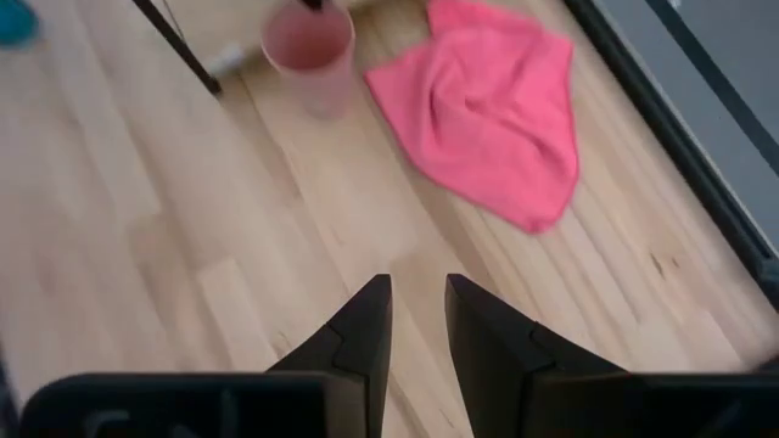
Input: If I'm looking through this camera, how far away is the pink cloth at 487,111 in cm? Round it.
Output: Maybe 44 cm.
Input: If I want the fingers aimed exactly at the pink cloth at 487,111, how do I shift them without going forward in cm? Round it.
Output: Shift 10 cm to the right and 2 cm up.
